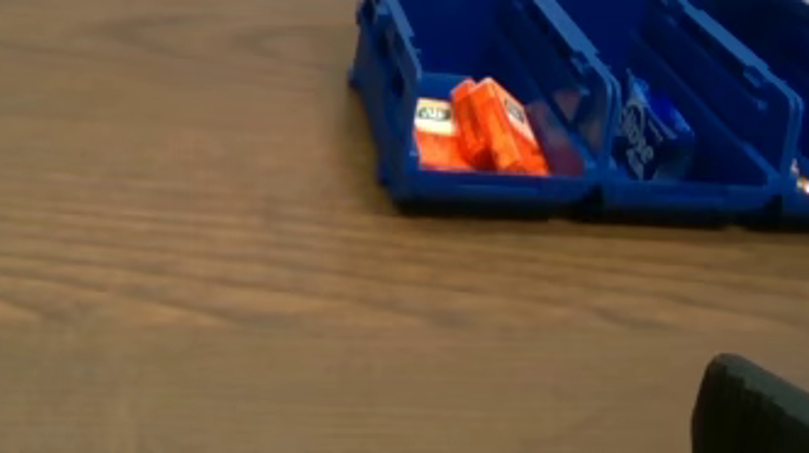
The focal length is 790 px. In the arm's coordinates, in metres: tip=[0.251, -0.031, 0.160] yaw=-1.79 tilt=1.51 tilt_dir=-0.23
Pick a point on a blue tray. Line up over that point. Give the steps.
Blue tray: pixel (788, 93)
Where the gripper would land: below the picture
Gap right in the picture ≈ 0.240 m
Gap up in the picture ≈ 0.289 m
Picture right, in the arm's axes = (cos(yaw), sin(yaw)) = (cos(-1.79), sin(-1.79)) = (-0.217, -0.976)
Picture up, in the arm's axes = (-sin(yaw), cos(yaw)) = (0.976, -0.217)
Move = gap right × picture right + gap up × picture up = 0.240 × (-0.217, -0.976) + 0.289 × (0.976, -0.217) = (0.230, -0.297) m
Goal = tip + move = (0.251, -0.031) + (0.230, -0.297) = (0.481, -0.328) m
Length of the move = √(0.230² + (-0.297)²) = 0.376 m
Lined up to begin with (within 0.02 m)? 0.376 ≥ 0.02, so no
